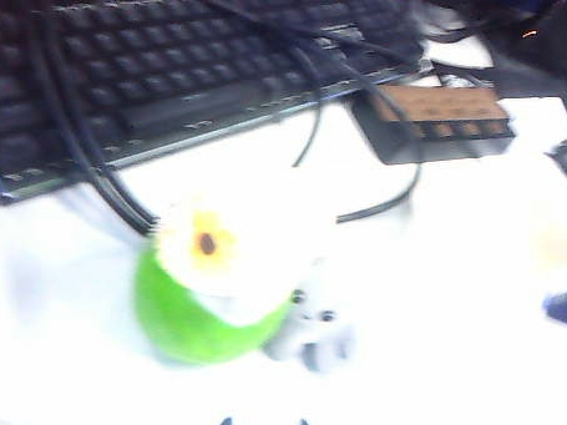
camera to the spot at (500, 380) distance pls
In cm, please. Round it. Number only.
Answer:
41
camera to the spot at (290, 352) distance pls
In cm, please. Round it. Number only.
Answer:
34
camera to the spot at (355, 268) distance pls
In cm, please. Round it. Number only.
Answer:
41
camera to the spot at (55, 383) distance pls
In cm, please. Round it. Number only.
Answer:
28
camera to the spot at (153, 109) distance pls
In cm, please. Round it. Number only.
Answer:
36
